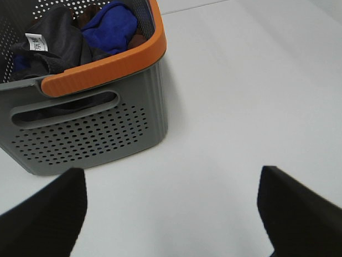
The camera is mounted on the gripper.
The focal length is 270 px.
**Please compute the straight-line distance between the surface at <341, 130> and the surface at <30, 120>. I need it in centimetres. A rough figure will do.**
Roughly 45 cm.

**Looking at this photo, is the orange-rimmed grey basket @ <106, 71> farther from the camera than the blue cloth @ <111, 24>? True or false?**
False.

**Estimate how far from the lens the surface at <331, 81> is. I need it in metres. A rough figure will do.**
Roughly 0.50 m.

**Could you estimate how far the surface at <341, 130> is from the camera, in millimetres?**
Roughly 434 mm.

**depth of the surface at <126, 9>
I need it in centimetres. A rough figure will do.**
Roughly 55 cm.

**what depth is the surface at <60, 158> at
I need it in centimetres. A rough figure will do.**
Roughly 39 cm.

